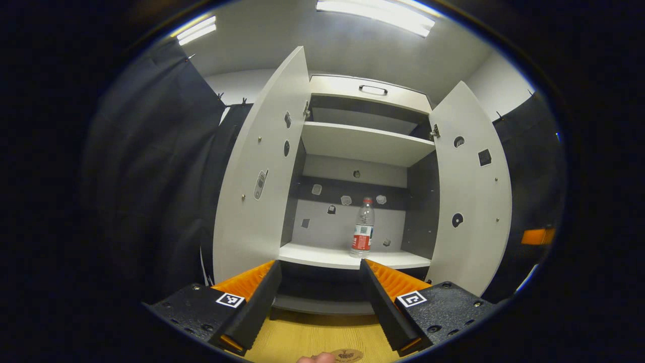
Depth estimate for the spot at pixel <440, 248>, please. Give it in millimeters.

roughly 329 mm

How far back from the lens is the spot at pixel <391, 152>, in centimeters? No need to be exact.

roughly 57 cm

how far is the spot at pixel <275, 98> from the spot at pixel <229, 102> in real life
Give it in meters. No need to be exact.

roughly 1.23 m

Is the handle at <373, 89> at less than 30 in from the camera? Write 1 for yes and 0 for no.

1

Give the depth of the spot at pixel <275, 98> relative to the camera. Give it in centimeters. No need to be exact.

roughly 24 cm

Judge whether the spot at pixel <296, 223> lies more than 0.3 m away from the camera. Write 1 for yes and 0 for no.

1

